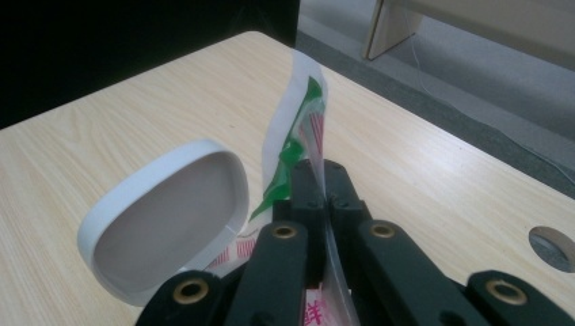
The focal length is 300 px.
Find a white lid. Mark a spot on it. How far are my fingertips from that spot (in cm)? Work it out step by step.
Where the fingertips would meet: at (310, 180), depth: about 11.2 cm
White lid: at (164, 222), depth: about 12.7 cm
Forward = object depth - fingertip depth = 12.7 - 11.2 = 1.5 cm
Right of the fingertips: about -6.2 cm
Down from the fingertips: about 1.9 cm
Distance = sqrt(forward^2 + right^2 + down^2) = sqrt(1.5^2 + (-6.2)^2 + 1.9^2) = 6.7 cm
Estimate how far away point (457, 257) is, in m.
0.28
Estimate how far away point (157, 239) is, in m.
0.13
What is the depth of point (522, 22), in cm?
114.7
